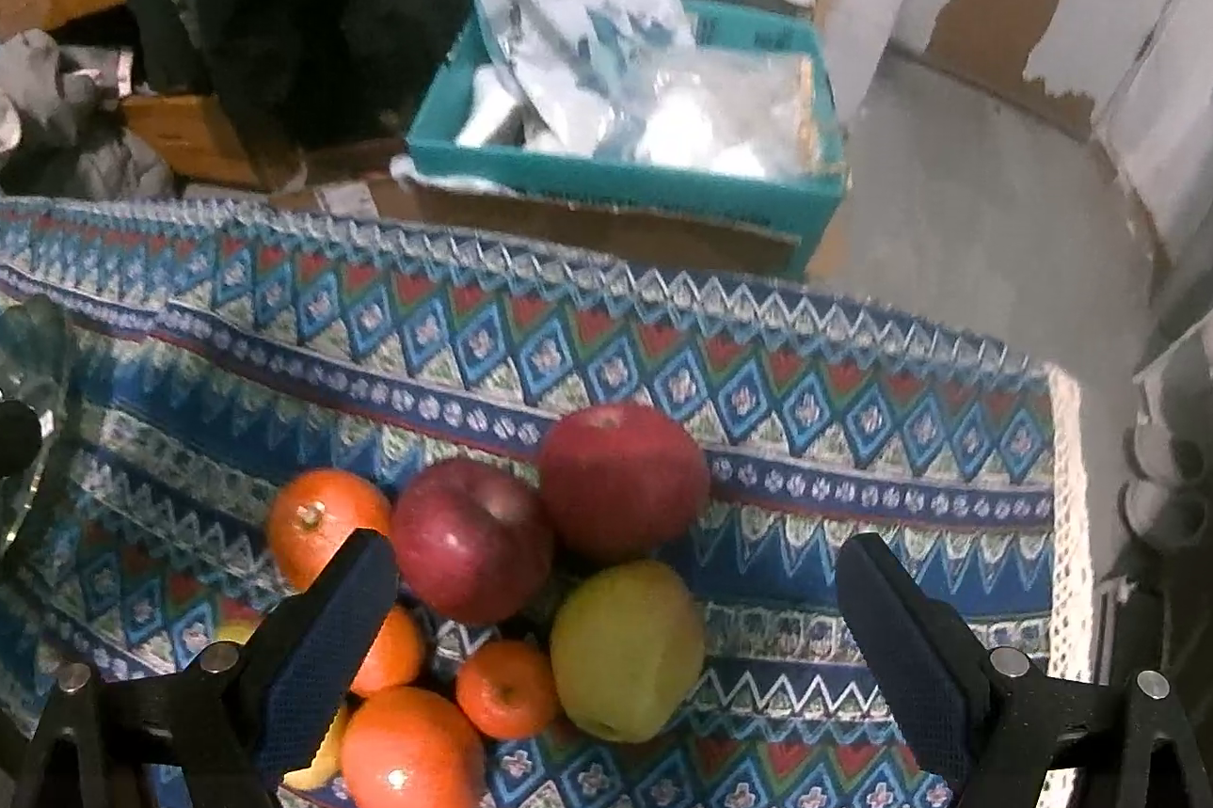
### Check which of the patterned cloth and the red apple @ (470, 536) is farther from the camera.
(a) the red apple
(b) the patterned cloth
(b) the patterned cloth

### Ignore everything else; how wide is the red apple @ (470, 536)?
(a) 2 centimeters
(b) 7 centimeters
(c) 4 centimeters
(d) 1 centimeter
(b) 7 centimeters

